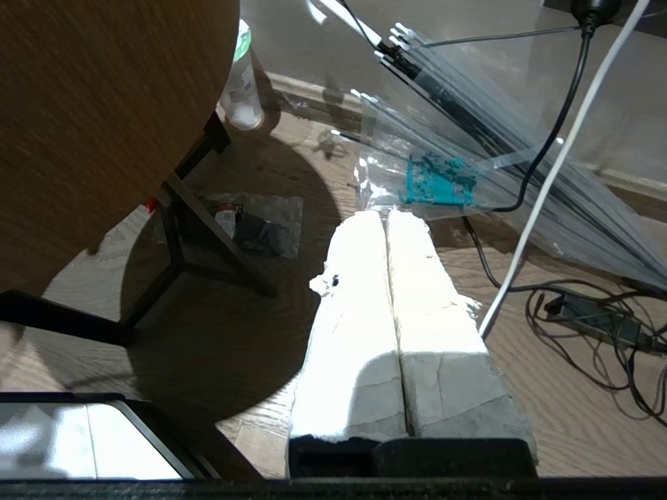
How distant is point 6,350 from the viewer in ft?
2.24

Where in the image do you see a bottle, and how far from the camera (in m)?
(242,89), 0.719 m

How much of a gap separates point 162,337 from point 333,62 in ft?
1.57

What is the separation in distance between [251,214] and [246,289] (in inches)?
4.90

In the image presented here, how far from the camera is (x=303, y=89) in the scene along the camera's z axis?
2.401 feet

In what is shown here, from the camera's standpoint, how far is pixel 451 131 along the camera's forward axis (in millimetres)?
523

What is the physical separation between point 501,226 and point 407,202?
20.1cm

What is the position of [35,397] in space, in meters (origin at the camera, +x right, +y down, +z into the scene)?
(-0.270, 0.134, 0.404)

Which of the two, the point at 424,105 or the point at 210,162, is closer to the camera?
the point at 424,105

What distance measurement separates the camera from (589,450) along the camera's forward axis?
1.976 ft

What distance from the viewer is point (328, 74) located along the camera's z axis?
68.2cm

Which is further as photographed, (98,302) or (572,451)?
(98,302)

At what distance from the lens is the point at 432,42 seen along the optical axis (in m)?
0.50

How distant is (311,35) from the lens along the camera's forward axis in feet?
2.00

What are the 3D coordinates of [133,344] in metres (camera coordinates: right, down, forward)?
(-0.302, 0.142, 0.670)

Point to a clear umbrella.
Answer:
(489, 153)

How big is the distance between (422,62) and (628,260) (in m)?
0.39

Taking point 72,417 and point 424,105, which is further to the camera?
point 424,105

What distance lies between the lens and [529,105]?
1.833ft
